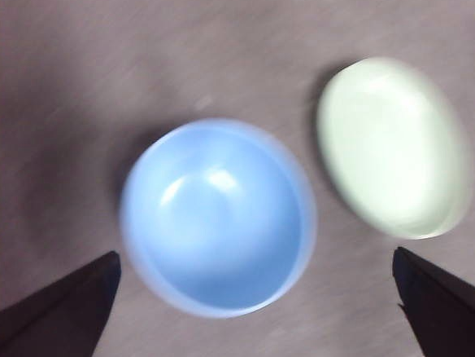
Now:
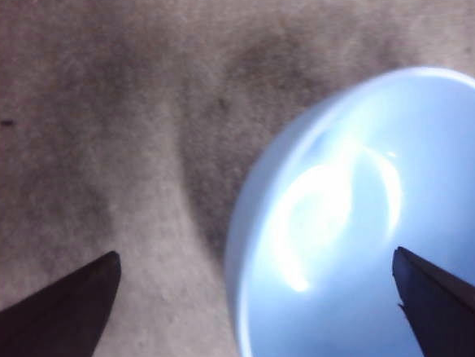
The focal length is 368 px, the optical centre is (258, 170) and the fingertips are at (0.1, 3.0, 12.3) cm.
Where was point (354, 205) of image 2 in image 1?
[214, 200]
